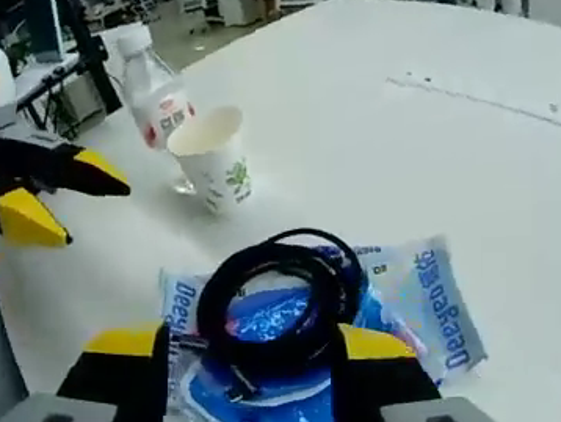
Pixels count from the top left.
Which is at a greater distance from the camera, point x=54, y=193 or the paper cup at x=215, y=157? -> Point x=54, y=193.
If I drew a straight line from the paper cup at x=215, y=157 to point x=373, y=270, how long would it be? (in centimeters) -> 14.7 cm.
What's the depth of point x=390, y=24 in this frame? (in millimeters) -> 646 mm.
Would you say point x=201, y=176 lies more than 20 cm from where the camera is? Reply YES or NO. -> YES.
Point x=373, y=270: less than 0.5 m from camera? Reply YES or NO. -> YES.
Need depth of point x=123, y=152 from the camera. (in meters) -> 0.446 m.
